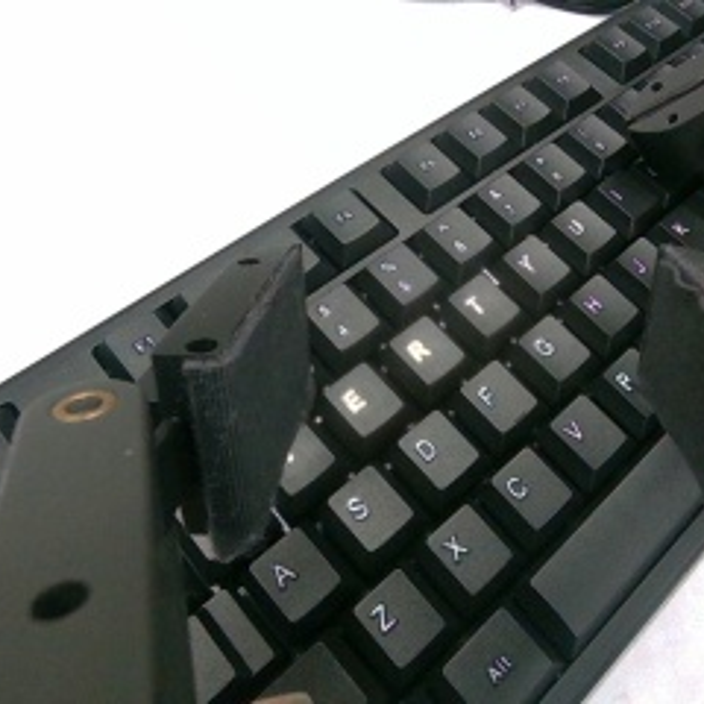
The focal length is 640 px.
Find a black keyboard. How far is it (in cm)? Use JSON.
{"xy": [497, 526], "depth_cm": 13.3}
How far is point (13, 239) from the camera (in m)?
0.172
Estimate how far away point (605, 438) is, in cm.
14.1
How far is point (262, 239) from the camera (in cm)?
15.8
